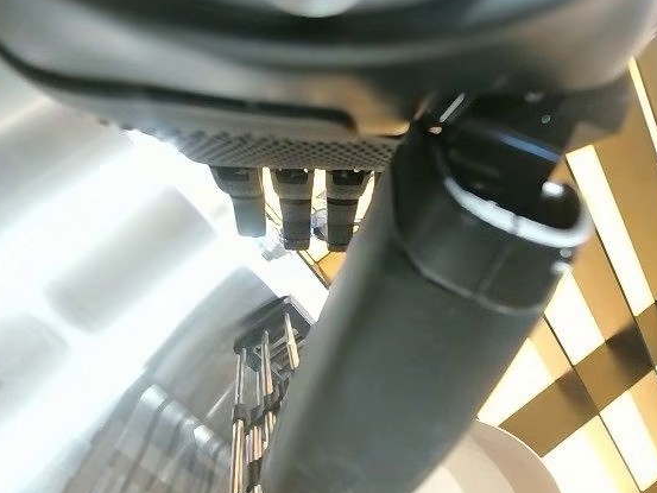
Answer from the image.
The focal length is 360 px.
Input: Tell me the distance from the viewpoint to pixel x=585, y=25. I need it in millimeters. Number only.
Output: 43
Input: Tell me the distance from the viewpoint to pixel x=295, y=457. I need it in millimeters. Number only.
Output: 72
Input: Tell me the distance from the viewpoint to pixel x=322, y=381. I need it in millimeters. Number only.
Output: 63
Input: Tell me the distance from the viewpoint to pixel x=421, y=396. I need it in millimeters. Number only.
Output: 58
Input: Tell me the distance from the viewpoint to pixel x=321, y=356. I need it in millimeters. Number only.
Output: 64
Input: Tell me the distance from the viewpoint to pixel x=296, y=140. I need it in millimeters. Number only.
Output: 71
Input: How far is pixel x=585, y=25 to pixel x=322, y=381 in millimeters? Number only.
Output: 62
